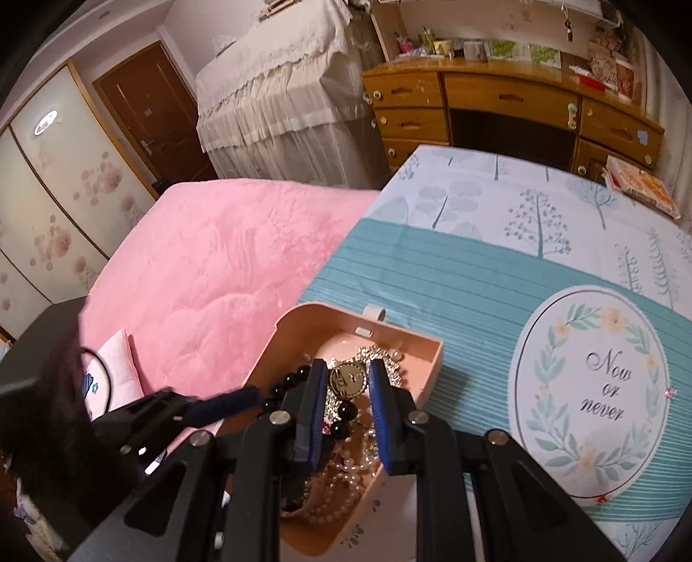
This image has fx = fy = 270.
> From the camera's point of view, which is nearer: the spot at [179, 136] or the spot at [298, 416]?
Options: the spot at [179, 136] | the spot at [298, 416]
the spot at [298, 416]
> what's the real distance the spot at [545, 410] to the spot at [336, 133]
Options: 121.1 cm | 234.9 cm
121.1 cm
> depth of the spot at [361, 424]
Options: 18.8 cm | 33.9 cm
18.8 cm
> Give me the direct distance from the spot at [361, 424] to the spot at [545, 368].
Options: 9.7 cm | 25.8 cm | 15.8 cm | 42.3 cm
15.8 cm
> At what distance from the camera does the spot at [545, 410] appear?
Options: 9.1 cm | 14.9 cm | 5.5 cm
14.9 cm
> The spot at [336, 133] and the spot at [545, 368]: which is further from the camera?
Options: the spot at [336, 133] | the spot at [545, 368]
the spot at [336, 133]
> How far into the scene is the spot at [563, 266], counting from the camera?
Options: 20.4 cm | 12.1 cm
20.4 cm
